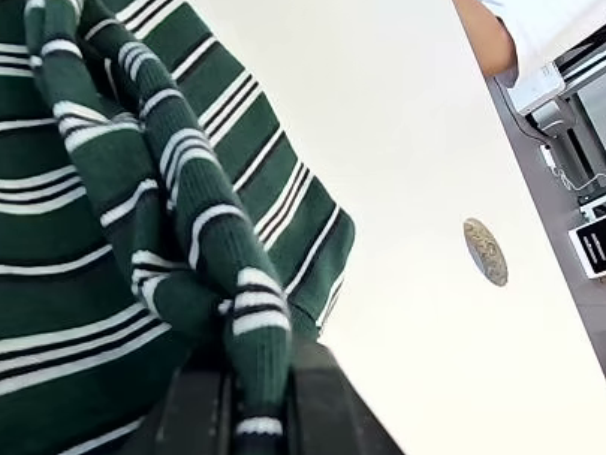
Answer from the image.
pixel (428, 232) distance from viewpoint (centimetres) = 28.7
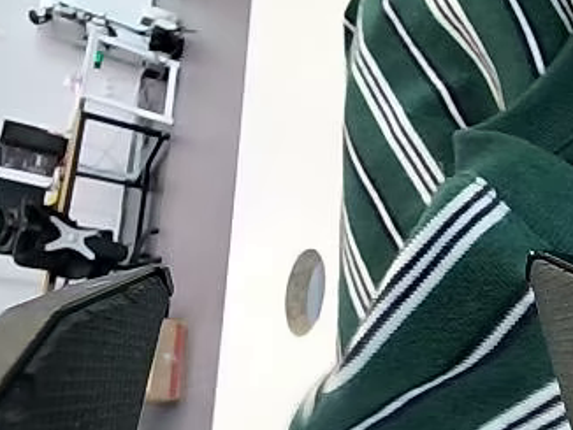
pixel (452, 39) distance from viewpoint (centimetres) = 20.6
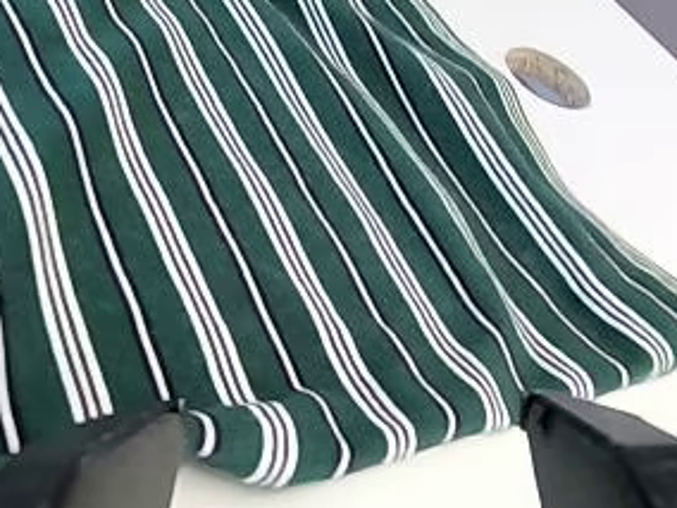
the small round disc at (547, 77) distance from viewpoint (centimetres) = 39.6
